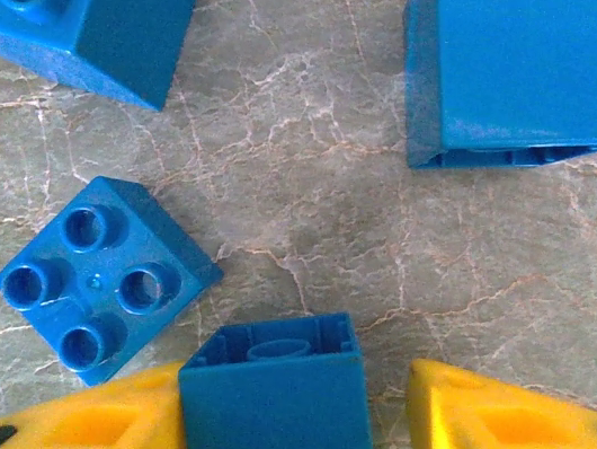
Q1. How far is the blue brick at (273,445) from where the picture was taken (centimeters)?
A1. Measured from the camera, the blue brick at (273,445) is 7 centimetres away.

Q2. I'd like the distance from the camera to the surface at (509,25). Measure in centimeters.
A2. From the look of it, the surface at (509,25) is 7 centimetres from the camera.

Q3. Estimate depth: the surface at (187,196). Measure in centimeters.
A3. In camera coordinates, the surface at (187,196) has a depth of 11 centimetres.

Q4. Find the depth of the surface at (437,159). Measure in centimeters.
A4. Seen from the camera, the surface at (437,159) lies at a depth of 10 centimetres.

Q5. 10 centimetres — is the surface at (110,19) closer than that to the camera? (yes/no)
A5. Yes

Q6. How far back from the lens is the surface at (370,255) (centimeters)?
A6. Along the camera's viewing axis, the surface at (370,255) is 10 centimetres out.

